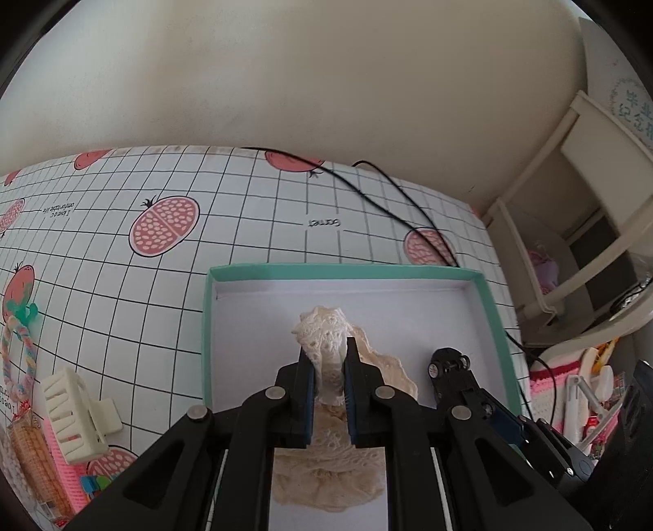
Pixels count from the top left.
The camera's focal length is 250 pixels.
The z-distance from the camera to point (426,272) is 192 mm.
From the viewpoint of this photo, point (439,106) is 251 mm away.
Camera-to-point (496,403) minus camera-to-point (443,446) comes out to 68 mm.
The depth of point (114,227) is 165 mm.
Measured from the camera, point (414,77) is 220 mm away.
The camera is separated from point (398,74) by 220 mm.
